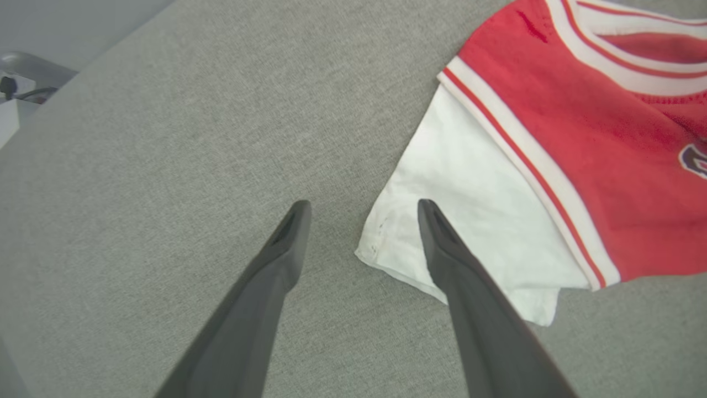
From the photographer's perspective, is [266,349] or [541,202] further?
[541,202]

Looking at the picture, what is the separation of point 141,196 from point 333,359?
177 mm

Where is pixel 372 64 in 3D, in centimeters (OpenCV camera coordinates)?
(1.3, -8.1, 17.3)

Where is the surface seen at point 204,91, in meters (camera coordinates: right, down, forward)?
(-0.104, -0.070, 0.186)

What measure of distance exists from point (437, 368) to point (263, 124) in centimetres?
19.9

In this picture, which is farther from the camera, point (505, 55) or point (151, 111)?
point (151, 111)

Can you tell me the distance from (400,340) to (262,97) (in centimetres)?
18.6

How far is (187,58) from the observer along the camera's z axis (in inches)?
7.51

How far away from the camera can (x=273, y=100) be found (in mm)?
179

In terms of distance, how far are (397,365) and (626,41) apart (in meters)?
0.24

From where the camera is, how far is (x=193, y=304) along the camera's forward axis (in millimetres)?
185

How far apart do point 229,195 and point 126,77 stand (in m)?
0.13

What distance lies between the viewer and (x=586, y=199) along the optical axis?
0.484 ft

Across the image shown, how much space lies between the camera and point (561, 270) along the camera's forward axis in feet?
0.50

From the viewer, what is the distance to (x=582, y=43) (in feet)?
0.51

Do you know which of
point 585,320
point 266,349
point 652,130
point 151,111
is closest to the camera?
point 266,349

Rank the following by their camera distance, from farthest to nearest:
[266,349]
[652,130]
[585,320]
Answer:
1. [585,320]
2. [652,130]
3. [266,349]

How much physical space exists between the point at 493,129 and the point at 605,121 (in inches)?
2.36

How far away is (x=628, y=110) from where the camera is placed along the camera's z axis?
14.1 centimetres

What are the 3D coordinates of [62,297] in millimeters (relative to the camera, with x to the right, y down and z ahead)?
(-233, 85, 202)

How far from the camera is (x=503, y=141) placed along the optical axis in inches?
6.24

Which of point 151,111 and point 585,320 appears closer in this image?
point 585,320

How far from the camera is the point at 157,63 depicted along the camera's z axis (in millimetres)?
195
